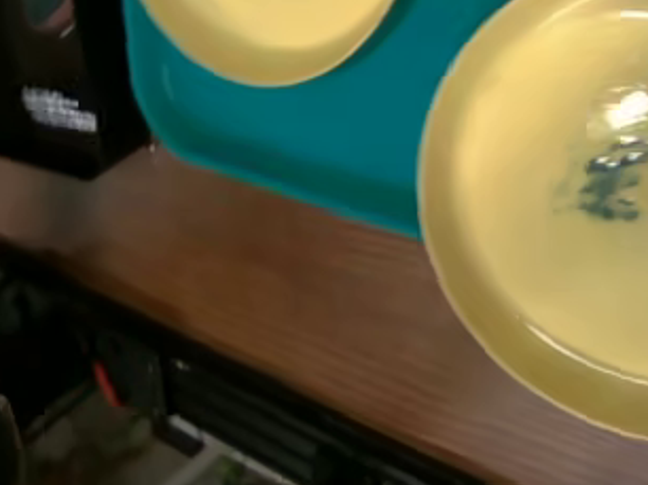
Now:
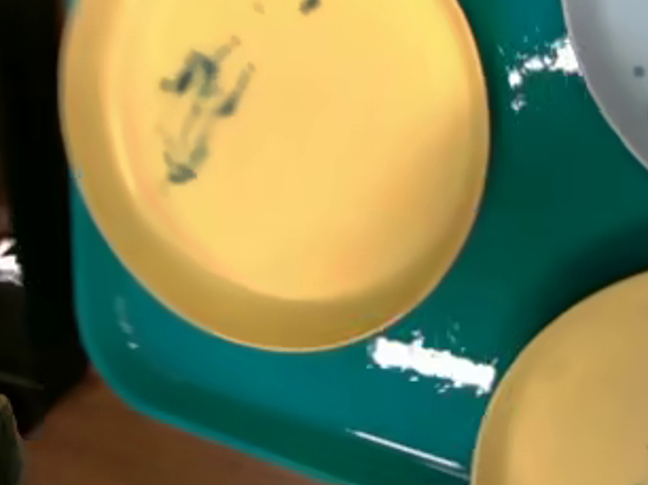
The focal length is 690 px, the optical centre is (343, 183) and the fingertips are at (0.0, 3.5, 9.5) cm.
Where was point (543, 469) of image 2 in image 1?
[484, 177]
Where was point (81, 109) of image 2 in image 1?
out of view
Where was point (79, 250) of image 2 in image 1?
[129, 26]
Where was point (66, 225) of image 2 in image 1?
[119, 5]
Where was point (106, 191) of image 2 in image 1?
out of view
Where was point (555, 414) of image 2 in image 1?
[490, 123]
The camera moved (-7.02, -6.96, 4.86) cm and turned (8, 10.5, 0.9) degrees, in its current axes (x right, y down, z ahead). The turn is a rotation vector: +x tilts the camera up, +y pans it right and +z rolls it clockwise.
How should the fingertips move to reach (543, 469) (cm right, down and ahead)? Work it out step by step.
In image 1: (484, 177)
Lens distortion: small
Without the rotation = (484, 177) rotated by (-8, -10.5, -0.9) degrees = (357, 272)
Parallax in y = 272 - 469 = -197 px
Pixels from centre = 272 - 183 = 89 px
Depth = (focal length · move down - pixels from centre · move ahead) / parallax = (690 · (-6.96) - 89 · 4.86) / (-197) = (-4802.4 - 432.54) / (-197) = -5234.94 / (-197) = 26.6 cm
Right of the camera = (x - centre x) · depth / focal length = (543 - 343) · 26.6 / 690 = 7.7 cm
Down from the camera = (y - centre y) · depth / focal length = (469 - 183) · 26.6 / 690 = 11.0 cm
From the fingertips = (right, down, depth) - fingertips = (7.7, 11.0, 26.6) - (0.0, 3.5, 9.5) = (7.7, 7.5, 17.1) cm
Would the fingertips close on that exact spot? no
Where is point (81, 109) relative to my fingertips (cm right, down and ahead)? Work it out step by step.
In image 1: out of view, so can't triangulate
Depth by eye ≈ 30.3 cm
Right of the camera = (x - centre x) · depth / focal length = (81 - 343) · 30.3 / 690 = -11.5 cm
Down from the camera = (y - centre y) · depth / focal length = (109 - 183) · 30.3 / 690 = -3.2 cm
From the fingertips = (right, down, depth) - fingertips = (-11.5, -3.2, 30.3) - (0.0, 3.5, 9.5) = (-11.5, -6.7, 20.8) cm
Would the fingertips close on that exact spot? no
